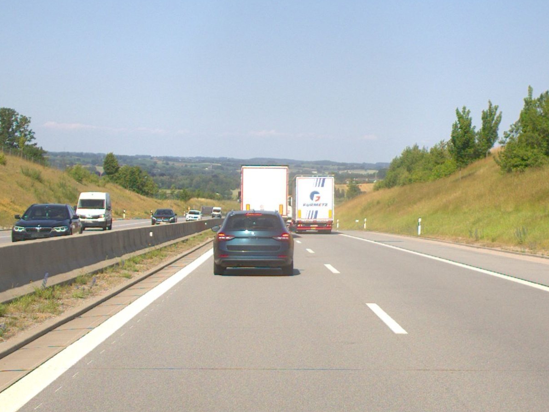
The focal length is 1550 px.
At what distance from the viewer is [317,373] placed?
46.5ft

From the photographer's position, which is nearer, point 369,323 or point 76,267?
point 369,323

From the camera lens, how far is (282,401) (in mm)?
12084

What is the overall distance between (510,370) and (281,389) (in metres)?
2.67

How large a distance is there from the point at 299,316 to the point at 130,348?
5313 mm

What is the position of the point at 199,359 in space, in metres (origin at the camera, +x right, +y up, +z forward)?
(-0.74, -1.51, 15.40)

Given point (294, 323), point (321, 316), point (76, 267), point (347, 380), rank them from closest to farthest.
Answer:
point (347, 380) < point (294, 323) < point (321, 316) < point (76, 267)

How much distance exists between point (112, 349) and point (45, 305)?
620 centimetres

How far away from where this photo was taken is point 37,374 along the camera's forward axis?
46.5ft

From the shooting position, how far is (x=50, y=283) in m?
24.6

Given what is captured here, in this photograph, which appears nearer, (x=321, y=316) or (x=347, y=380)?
(x=347, y=380)

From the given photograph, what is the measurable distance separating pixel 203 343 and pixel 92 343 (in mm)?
1222

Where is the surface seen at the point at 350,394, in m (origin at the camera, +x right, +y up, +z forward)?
(0.62, -1.52, 12.56)

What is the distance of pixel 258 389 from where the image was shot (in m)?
12.9

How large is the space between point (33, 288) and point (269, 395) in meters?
10.8

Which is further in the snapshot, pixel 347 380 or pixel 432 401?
pixel 347 380

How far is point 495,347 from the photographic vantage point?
17.0 meters

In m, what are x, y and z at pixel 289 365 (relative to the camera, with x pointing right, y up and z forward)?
(0.15, -1.52, 14.98)

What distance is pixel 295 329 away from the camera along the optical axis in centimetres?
1915

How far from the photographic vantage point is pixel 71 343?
17.4m

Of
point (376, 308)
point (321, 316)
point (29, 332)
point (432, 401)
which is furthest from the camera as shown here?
point (376, 308)

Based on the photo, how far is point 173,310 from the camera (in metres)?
22.9

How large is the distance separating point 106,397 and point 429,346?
5571 millimetres
